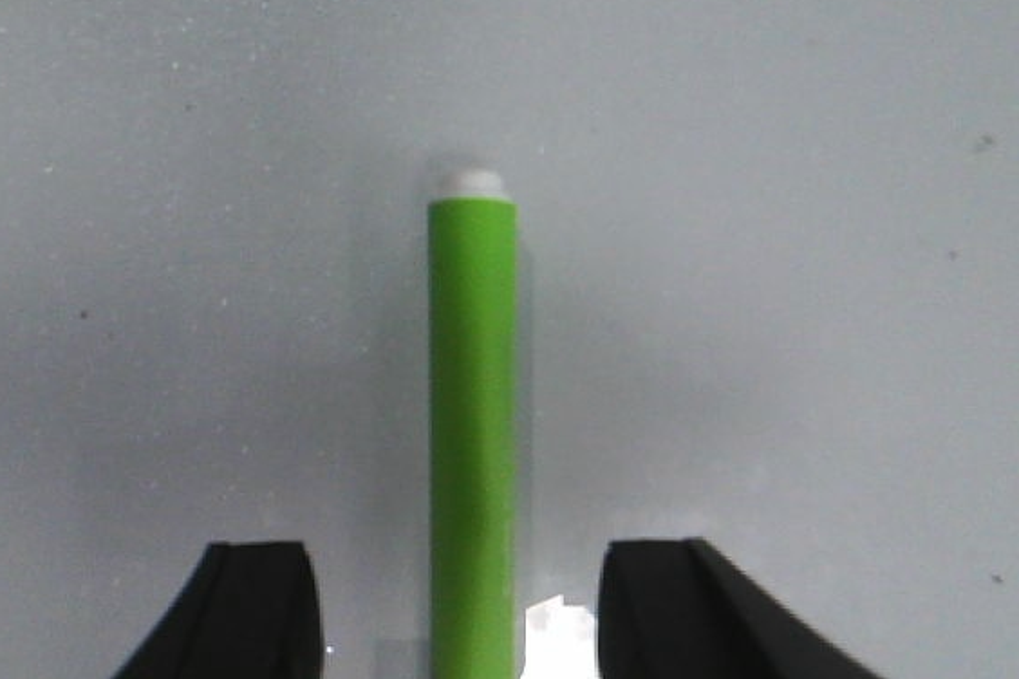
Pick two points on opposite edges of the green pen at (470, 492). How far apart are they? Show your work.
Physical size ≈ 1.6 cm
Endpoints: (430, 492), (514, 492)
Size in pixels = 514 − 430 = 84 px
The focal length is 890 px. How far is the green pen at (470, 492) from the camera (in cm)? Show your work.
Distance from the camera = focal length × physical size ÷ size in pixels = 890 × 1.6 ÷ 84 = 17.0 cm
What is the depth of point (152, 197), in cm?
17.4
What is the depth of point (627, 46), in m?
0.17
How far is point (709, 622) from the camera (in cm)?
9.6
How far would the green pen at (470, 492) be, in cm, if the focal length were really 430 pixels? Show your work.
Distance from the camera = focal length × physical size ÷ size in pixels = 430 × 1.6 ÷ 84 = 8.2 cm
